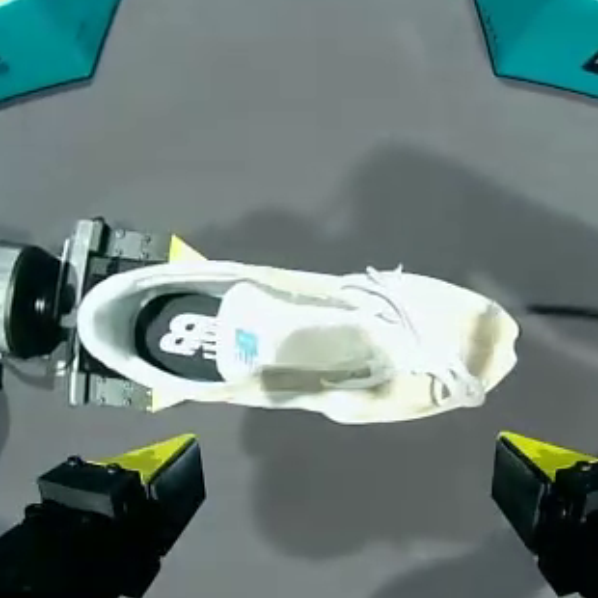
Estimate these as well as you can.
If the teal shoebox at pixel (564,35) were spun around to face directly toward the shoe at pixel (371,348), which side of the picture would it be facing, right or left?
A: left B: right
A
With x increasing rightward in the image, would sorting the list [the shoe, the teal shoebox] by descending x leave it unchanged?
A: no B: yes
A
If you cropped rows off the top of the photo one at a time, which of the tongue or the teal shoebox would disappear first?
A: the teal shoebox B: the tongue
A
Which of the teal shoebox or the shoe would a wiper moving upward from the image's bottom border reach sooner?
A: the shoe B: the teal shoebox
A
